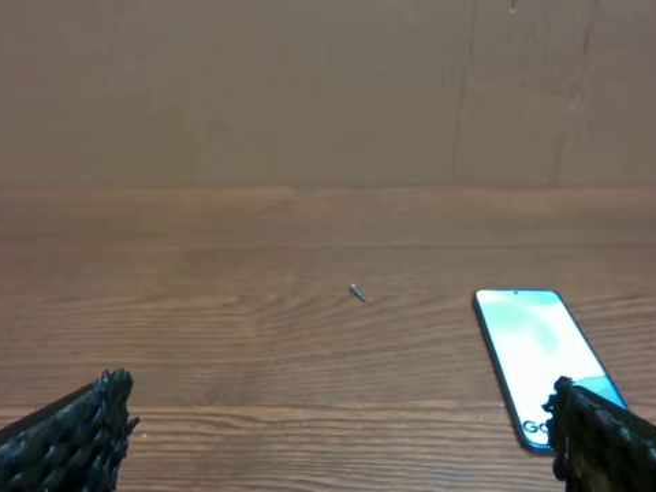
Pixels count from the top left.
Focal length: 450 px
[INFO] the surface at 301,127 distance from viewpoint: 22.8 in
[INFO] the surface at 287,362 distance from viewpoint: 13.1 in
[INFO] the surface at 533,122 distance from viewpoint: 22.5 in
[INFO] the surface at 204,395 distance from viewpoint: 12.1 in
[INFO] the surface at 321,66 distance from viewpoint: 21.3 in
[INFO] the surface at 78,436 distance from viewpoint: 3.3 in
